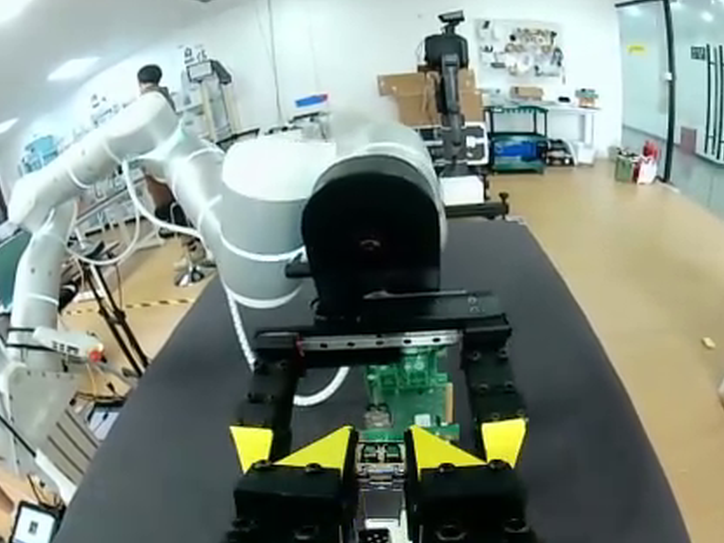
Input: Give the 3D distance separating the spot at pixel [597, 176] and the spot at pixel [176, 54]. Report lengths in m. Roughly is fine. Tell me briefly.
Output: That's roughly 4.9 metres.
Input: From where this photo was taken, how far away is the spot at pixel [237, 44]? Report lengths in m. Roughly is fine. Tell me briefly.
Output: Close to 3.3 metres.
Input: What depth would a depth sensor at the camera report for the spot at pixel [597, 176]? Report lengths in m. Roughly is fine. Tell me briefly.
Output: Maybe 3.2 metres.
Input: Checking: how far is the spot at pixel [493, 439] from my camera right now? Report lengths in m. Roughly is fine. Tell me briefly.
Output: I'd estimate 0.1 metres.
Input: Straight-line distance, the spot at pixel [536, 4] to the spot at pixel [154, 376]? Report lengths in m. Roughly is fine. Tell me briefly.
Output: ~4.4 metres
